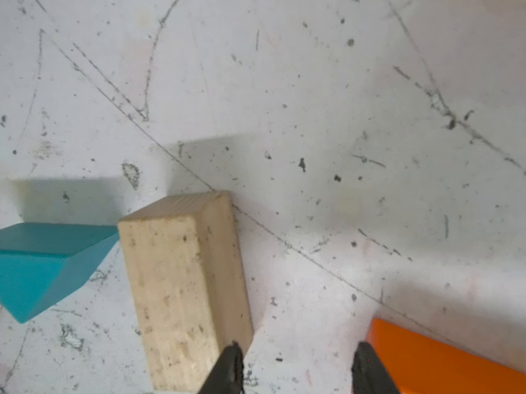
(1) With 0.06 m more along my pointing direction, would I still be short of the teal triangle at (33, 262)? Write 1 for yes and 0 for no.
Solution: 0
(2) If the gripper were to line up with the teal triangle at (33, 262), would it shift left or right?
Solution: left
